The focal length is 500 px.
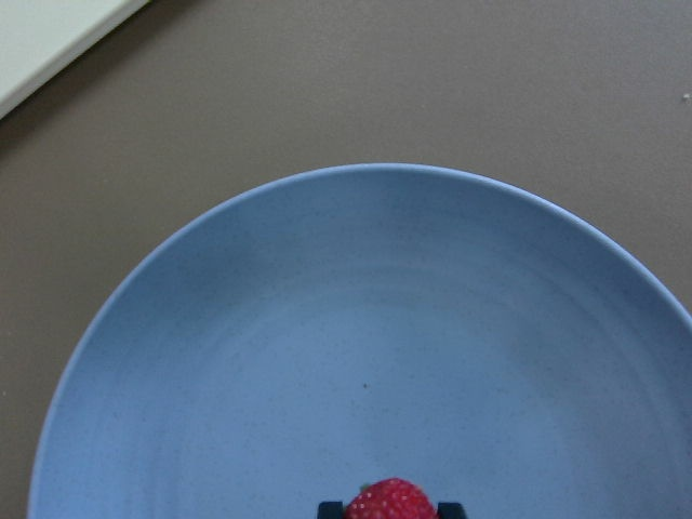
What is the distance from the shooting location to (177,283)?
17.7 cm

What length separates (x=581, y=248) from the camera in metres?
0.162

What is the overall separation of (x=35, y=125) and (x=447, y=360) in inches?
8.03

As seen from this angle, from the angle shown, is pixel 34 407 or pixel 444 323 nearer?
pixel 444 323

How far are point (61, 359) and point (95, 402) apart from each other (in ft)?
0.135

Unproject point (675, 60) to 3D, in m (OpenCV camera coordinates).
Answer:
(0.123, -0.074, 0.186)

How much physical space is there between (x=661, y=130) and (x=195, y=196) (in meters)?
0.181

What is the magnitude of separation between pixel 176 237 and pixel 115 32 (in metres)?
0.118

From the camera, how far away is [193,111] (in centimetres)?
21.2

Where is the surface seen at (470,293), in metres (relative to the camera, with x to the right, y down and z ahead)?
(0.044, 0.013, 0.180)

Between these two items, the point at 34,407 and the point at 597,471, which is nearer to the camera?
the point at 597,471

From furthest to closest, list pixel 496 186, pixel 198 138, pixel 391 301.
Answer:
pixel 198 138
pixel 391 301
pixel 496 186

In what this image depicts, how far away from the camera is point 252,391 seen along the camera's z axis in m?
0.187

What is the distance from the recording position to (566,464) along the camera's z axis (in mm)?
168

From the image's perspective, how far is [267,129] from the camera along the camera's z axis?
206 mm

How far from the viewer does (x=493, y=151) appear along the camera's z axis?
0.191 meters

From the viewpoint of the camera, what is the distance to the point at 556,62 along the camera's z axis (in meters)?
0.193

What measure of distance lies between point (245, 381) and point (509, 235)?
0.109 meters

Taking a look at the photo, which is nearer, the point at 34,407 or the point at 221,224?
the point at 221,224

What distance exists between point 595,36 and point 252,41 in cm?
13.8

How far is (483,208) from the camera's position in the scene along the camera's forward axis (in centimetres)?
16.8

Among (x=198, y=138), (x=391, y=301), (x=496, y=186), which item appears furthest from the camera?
(x=198, y=138)

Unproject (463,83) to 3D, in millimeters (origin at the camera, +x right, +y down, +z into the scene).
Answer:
(46, -69, 197)
